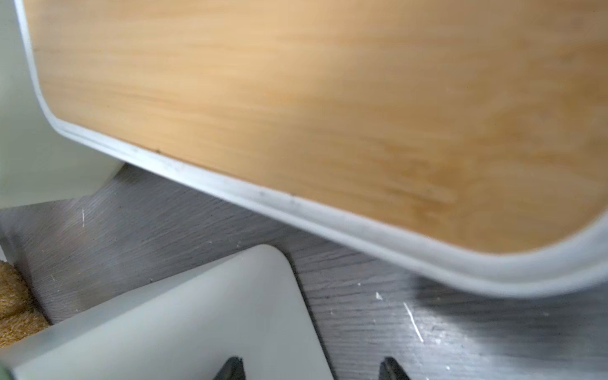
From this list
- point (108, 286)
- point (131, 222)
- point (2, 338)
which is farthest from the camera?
point (2, 338)

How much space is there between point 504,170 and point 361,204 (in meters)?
0.022

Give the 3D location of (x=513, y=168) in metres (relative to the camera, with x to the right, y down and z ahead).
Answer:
(0.030, -0.003, 0.039)

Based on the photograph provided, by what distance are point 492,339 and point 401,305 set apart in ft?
0.104

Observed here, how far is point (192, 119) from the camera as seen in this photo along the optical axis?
0.236 feet

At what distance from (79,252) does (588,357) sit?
1.307 feet

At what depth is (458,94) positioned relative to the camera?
1.66 inches

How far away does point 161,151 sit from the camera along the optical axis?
81mm

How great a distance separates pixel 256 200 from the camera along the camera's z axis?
0.064m

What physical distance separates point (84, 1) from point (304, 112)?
0.082m

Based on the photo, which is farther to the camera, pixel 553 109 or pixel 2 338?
pixel 2 338

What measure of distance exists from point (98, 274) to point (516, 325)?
0.347m

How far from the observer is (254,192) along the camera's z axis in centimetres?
6.4

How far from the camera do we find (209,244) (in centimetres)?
17.3

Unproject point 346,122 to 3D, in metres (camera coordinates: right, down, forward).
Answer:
(0.008, -0.011, 0.051)

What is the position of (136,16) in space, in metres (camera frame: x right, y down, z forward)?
(-0.043, -0.041, 0.077)

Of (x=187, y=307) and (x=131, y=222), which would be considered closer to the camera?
(x=187, y=307)

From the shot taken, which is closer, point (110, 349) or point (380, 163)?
point (380, 163)

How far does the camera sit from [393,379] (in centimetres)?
7.6

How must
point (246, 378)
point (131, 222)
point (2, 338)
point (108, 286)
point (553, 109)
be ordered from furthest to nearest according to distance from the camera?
point (2, 338) → point (108, 286) → point (131, 222) → point (246, 378) → point (553, 109)

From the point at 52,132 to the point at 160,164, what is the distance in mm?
110

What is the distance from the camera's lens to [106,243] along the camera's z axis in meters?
0.259

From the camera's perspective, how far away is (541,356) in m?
0.083
